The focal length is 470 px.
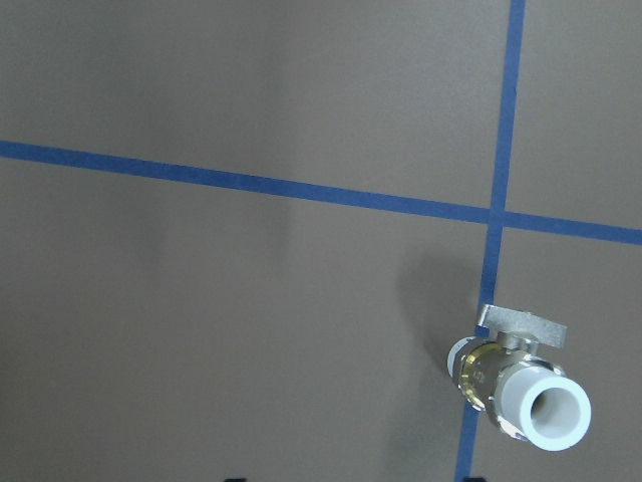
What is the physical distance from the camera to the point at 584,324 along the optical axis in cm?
30.3

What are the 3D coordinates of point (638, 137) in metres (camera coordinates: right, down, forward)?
(0.209, -0.070, 0.305)

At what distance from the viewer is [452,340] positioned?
0.30 metres

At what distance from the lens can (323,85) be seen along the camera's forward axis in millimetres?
293

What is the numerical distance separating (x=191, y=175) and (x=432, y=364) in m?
0.19

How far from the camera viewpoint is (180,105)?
0.29 metres

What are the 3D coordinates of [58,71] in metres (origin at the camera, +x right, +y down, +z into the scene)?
(-0.160, -0.104, 0.283)

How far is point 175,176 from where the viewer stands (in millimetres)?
287

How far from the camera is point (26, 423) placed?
0.28 m

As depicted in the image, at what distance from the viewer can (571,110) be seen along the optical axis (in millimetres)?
303

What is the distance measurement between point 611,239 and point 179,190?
11.01 inches

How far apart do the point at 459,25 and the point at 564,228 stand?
0.15 meters

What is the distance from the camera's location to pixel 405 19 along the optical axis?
0.30 m

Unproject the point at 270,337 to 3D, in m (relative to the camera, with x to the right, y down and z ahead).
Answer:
(-0.032, 0.059, 0.290)

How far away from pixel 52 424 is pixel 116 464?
46 mm

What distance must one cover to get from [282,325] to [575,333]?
19.0 cm

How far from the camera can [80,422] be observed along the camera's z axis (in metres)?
0.28

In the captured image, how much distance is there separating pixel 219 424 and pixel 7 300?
0.487 ft
